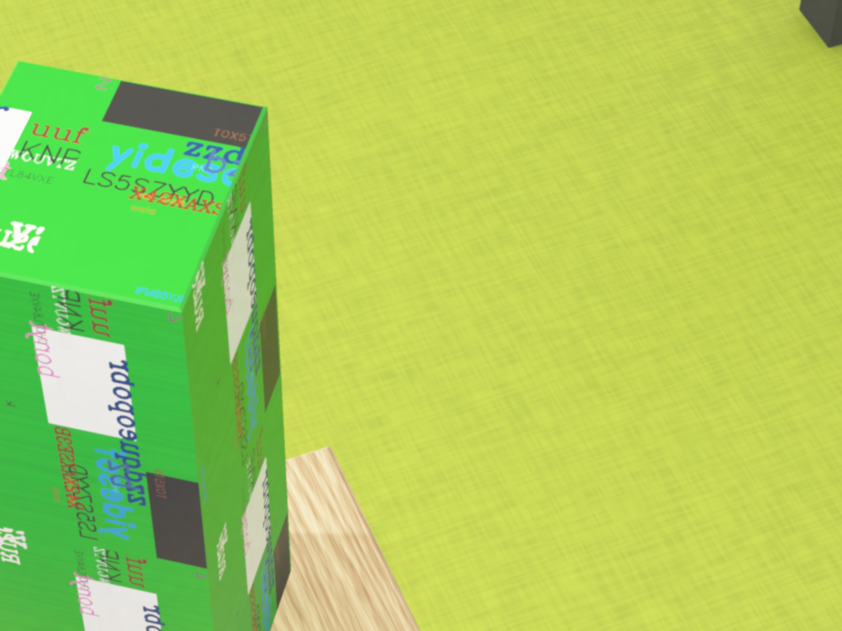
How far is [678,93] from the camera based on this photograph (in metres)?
2.12

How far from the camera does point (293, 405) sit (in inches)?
73.94

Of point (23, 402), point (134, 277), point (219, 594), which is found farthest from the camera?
point (219, 594)

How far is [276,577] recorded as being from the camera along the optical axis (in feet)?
2.40

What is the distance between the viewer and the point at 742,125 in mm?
2093

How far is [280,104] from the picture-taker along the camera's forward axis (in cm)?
210.2

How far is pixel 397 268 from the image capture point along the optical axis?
1975mm

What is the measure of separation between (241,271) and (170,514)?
68 mm

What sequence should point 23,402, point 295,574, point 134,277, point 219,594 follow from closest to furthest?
point 134,277, point 23,402, point 219,594, point 295,574

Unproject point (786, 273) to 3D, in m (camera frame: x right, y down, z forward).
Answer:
(0.309, -0.036, 1.978)

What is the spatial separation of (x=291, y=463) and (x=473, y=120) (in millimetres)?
1332

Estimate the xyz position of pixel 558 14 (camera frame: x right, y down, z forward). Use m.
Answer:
(0.128, -0.282, 2.186)

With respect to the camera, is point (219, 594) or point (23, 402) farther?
point (219, 594)

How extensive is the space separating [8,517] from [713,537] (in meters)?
1.22

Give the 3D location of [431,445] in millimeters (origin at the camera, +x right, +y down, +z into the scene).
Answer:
(9, 103, 1853)

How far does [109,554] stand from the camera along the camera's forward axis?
63.7cm

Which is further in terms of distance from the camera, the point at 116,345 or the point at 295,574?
the point at 295,574

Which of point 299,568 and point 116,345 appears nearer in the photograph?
point 116,345

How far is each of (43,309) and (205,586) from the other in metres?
0.11

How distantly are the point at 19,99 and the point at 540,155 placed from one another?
4.881ft

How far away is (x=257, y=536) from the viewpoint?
0.69 metres

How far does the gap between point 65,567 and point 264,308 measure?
9.2cm

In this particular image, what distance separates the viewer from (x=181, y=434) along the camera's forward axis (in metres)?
0.59
